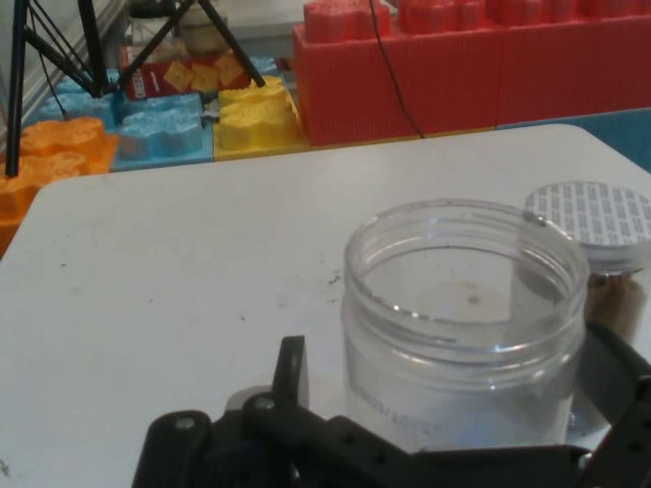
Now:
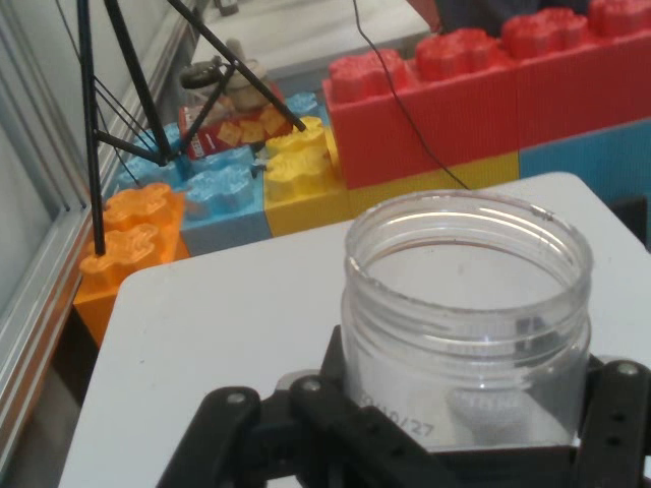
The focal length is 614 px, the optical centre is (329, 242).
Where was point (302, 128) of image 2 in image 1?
[261, 83]
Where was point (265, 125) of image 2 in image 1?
[221, 73]
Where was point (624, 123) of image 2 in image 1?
[602, 111]
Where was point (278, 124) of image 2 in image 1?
[234, 74]
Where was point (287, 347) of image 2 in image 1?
[258, 260]
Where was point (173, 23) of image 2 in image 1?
out of view
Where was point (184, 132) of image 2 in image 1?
[125, 67]
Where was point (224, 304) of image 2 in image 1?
[174, 216]
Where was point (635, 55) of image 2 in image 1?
[622, 38]
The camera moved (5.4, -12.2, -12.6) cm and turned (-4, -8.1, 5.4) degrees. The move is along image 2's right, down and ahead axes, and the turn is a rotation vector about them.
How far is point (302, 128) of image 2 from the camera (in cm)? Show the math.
Same point in image 1: (261, 83)
Lens distortion: small
With the camera's turn undone = (261, 83) rotated by (4, 8.1, -5.4) degrees = (331, 41)
Parallax in y = 41 - 128 = -87 px
Pixels from centre = 41 - 242 = -201 px
Depth = (focal length × move down - pixels from centre × move ahead) / parallax = (614 × (-12.2) - (-201) × (-12.6)) / (-87) = (-7490.8 - 2532.6) / (-87) = -10023.4 / (-87) = 115.2 cm
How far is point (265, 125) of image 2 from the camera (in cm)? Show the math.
Same point in image 1: (221, 73)
Lens distortion: small
With the camera's turn undone = (221, 73) rotated by (4, 8.1, -5.4) degrees = (290, 36)
Parallax in y = 36 - 125 = -89 px
Pixels from centre = 36 - 242 = -206 px
Depth = (focal length × move down - pixels from centre × move ahead) / parallax = (614 × (-12.2) - (-206) × (-12.6)) / (-89) = (-7490.8 - 2595.6) / (-89) = -10086.4 / (-89) = 113.3 cm
